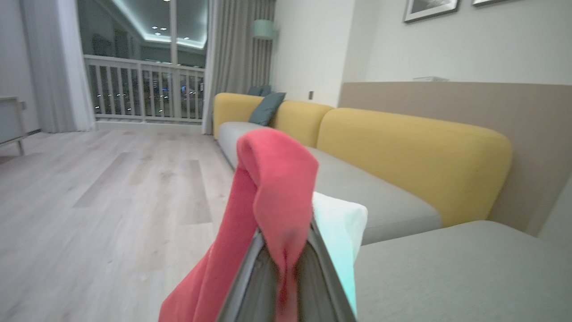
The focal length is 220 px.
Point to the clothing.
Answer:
[273,170]

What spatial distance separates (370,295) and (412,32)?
2.21 m

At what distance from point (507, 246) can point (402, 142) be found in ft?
2.10

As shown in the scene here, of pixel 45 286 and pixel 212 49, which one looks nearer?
pixel 45 286

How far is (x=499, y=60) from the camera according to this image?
1.28m

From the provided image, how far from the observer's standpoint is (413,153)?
1.09 metres

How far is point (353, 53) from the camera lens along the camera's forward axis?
224.9 cm

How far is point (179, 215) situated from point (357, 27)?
7.578 ft

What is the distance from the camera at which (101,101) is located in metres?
3.41

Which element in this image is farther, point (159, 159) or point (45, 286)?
point (159, 159)

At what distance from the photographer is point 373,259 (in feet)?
1.68

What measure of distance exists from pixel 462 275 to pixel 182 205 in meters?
1.42

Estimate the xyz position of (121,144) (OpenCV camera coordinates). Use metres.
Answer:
(-2.019, -0.210, 2.732)

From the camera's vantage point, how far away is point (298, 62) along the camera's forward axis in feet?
10.34

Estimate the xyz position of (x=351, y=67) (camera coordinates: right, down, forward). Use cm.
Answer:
(67.7, -96.2, 227.3)

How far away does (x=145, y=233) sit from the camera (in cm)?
112.7

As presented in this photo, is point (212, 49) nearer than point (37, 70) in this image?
No

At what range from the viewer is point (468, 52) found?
1486mm
